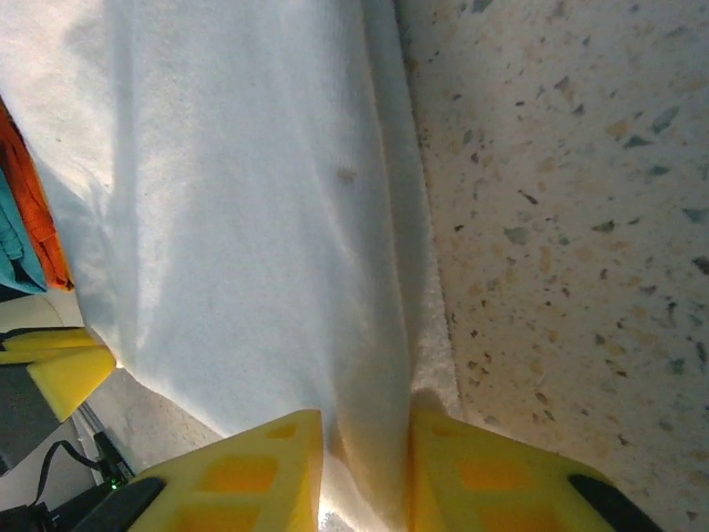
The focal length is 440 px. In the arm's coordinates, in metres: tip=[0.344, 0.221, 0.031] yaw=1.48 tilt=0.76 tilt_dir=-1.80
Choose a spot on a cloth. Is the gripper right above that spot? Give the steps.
Cloth: at (16, 161)
Going straight down, the gripper lands at: (362, 431)
Offset right in the picture ≈ -0.336 m
Offset up in the picture ≈ 0.034 m
Picture right, in the arm's axes = (cos(yaw), sin(yaw)) = (cos(1.48), sin(1.48)) = (0.091, 0.996)
Picture up, in the arm's axes = (-sin(yaw), cos(yaw)) = (-0.996, 0.091)
Move = offset right × picture right + offset up × picture up = -0.336 × (0.091, 0.996) + 0.034 × (-0.996, 0.091) = (-0.064, -0.332) m
New position = tip + move = (0.344, 0.221) + (-0.064, -0.332) = (0.280, -0.111) m
Length of the move = √((-0.064)² + (-0.332)²) = 0.338 m
Lined up (within 0.02 m)? 0.338 ≥ 0.02, so no
